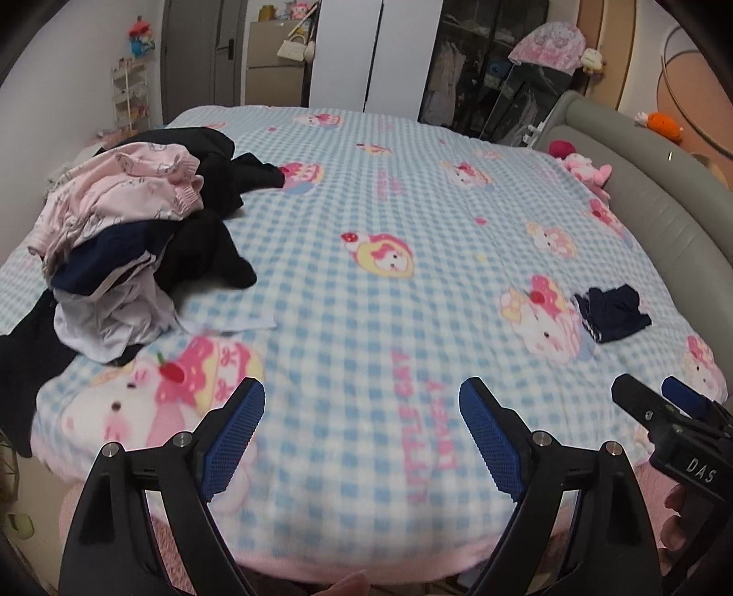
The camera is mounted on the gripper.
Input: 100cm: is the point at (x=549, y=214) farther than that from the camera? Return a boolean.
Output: false
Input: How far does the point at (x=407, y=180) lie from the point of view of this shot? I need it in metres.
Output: 0.683m
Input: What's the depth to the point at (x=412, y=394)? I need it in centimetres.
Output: 29.1cm
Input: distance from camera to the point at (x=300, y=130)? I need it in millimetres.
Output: 857mm
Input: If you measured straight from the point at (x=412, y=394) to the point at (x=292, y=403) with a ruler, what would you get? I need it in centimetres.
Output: 12.7cm
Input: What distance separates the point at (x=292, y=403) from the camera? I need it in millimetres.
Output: 261mm
